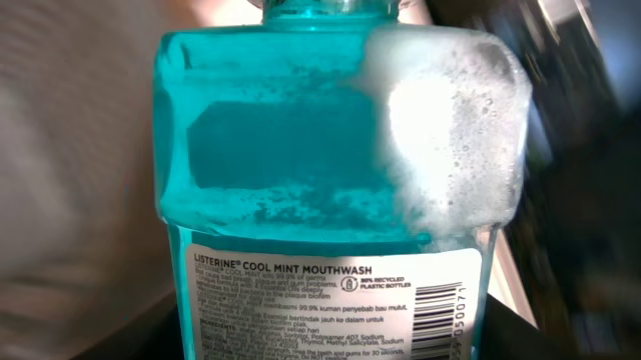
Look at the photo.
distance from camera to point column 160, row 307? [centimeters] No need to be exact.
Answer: 7
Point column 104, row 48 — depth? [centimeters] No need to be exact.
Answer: 25
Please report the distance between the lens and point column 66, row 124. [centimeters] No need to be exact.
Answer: 29
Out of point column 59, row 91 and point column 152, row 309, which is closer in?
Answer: point column 152, row 309
